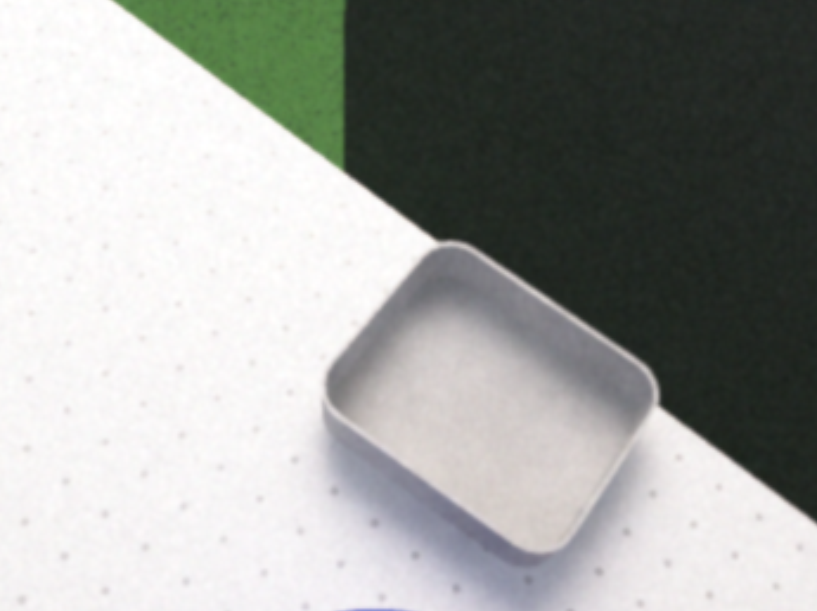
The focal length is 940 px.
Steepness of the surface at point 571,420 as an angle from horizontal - 0°
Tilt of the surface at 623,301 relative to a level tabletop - 90°
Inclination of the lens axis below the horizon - 64°
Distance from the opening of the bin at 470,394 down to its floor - 27 mm
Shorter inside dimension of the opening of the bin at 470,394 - 87 mm
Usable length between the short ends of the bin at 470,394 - 108 mm
